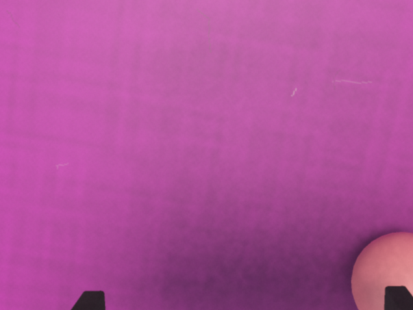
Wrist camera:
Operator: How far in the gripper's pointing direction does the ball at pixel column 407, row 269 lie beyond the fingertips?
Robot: approx. 22 mm
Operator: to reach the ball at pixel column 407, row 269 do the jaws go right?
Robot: yes
